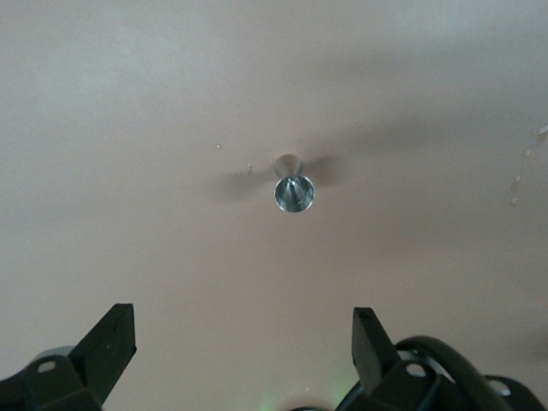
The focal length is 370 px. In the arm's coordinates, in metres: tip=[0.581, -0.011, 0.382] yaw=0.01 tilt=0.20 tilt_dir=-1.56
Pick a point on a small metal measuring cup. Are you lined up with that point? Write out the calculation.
Small metal measuring cup: pixel (293, 192)
Spot straight below the gripper: (259, 152)
Error right in the image ≈ 0.043 m
Error up in the image ≈ -0.028 m
Image right, in the arm's axes = (cos(yaw), sin(yaw)) = (cos(0.01), sin(0.01)) = (1.000, 0.010)
Image up, in the arm's axes = (-sin(yaw), cos(yaw)) = (-0.010, 1.000)
Move = error right × image right + error up × image up = 0.043 × (1.000, 0.010) + (-0.028) × (-0.010, 1.000) = (0.043, -0.028) m
New position = tip + move = (0.581, -0.011) + (0.043, -0.028) = (0.624, -0.039) m
Length of the move = √(0.043² + (-0.028)²) = 0.051 m
Lined up (within 0.02 m)? 0.051 ≥ 0.02, so no
